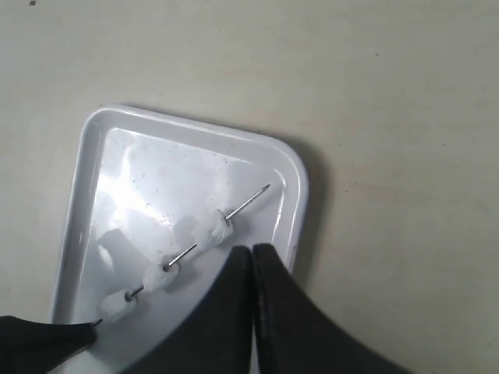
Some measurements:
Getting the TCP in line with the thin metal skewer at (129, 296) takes 9.2 centimeters to the left and 12.1 centimeters down.
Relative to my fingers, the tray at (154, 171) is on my left.
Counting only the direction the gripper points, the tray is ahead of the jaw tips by 17.1 centimeters.
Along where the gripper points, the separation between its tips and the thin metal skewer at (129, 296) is 14.6 centimeters.
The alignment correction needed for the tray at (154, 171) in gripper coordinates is 7.0 centimeters to the left and 2.7 centimeters down.
